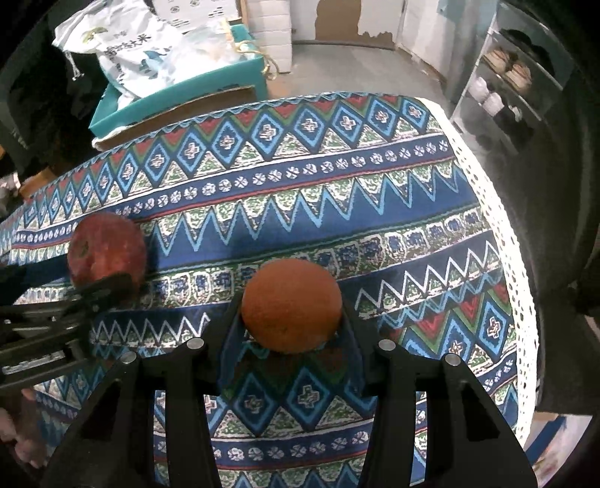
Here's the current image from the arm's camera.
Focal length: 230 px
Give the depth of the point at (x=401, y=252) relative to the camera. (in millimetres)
Roughly 152 millimetres.

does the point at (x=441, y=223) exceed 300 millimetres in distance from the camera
Nope.

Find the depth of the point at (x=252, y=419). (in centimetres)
Roughly 12.0 centimetres.

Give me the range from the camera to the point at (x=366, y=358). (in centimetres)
Roughly 6.8 centimetres.

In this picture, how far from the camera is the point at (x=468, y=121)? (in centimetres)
Roughly 66.7 centimetres.

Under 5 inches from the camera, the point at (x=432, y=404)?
Yep.

